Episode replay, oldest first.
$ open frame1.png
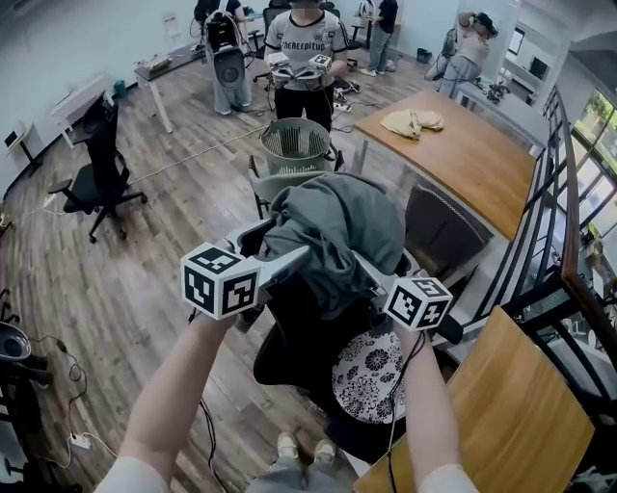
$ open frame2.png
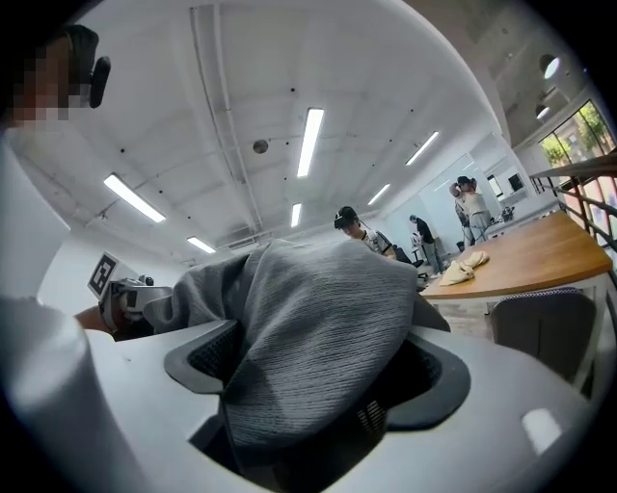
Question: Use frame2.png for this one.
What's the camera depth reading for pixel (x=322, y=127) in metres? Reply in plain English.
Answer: Looks like 2.41 m.

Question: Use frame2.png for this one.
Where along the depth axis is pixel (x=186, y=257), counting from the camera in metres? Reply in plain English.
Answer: That's 4.21 m.

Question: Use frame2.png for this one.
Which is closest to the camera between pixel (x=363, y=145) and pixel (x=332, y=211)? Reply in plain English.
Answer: pixel (x=363, y=145)

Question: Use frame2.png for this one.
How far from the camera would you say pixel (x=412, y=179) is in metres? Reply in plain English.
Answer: Looks like 4.18 m.

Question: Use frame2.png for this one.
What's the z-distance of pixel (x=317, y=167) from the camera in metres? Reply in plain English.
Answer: Maybe 3.54 m.

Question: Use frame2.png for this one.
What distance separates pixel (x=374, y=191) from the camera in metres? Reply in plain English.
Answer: Roughly 5.76 m.

